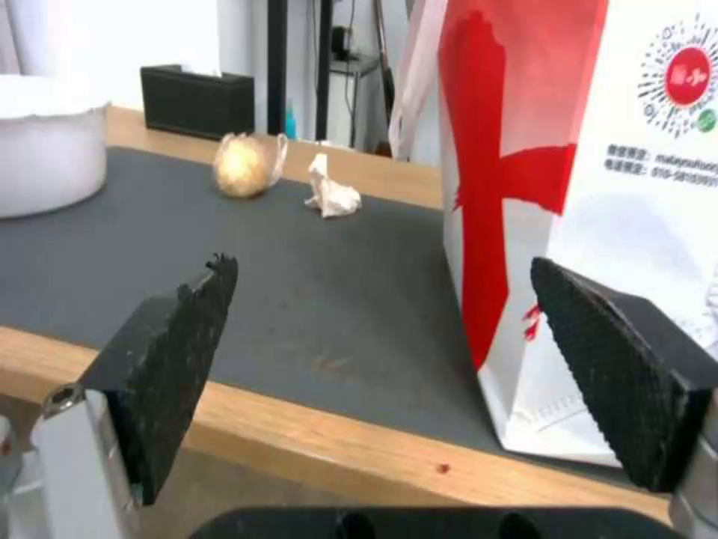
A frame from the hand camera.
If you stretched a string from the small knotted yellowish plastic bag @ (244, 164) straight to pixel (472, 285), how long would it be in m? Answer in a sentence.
The distance of the small knotted yellowish plastic bag @ (244, 164) from pixel (472, 285) is about 0.384 m.
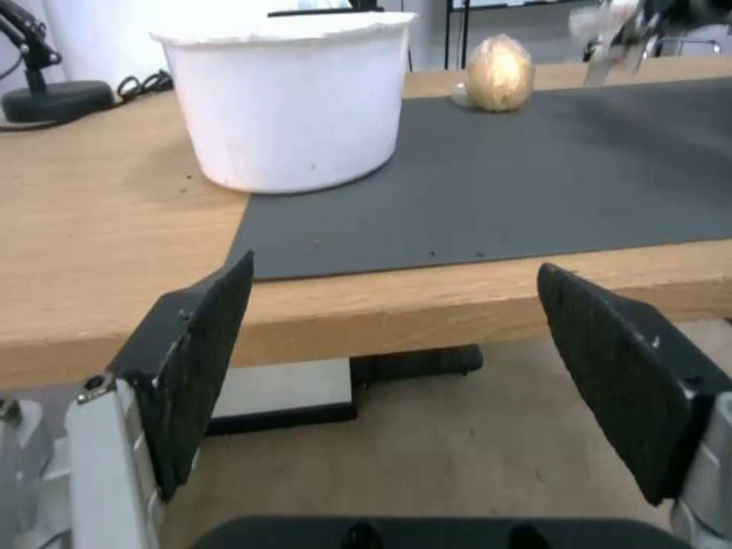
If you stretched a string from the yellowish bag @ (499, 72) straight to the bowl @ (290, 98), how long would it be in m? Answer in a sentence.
The distance of the yellowish bag @ (499, 72) from the bowl @ (290, 98) is about 0.307 m.
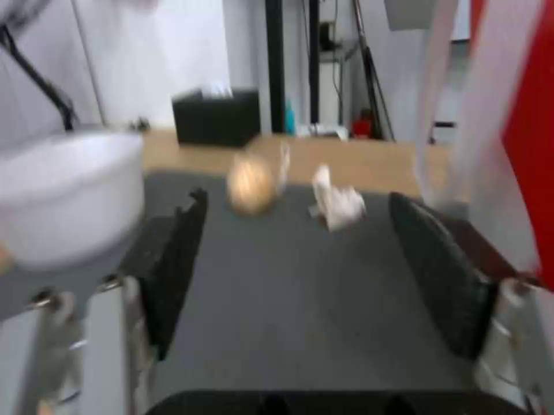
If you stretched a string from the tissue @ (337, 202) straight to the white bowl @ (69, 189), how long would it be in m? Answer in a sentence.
The distance of the tissue @ (337, 202) from the white bowl @ (69, 189) is about 0.364 m.
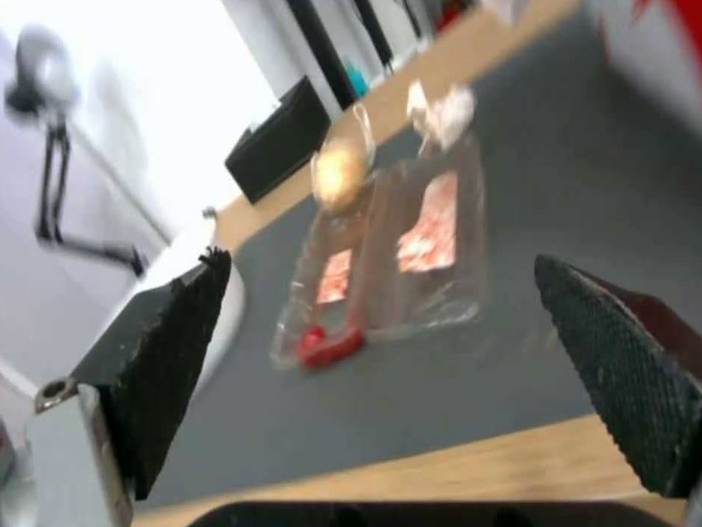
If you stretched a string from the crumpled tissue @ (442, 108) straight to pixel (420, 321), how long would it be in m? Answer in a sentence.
The distance of the crumpled tissue @ (442, 108) from pixel (420, 321) is about 0.234 m.
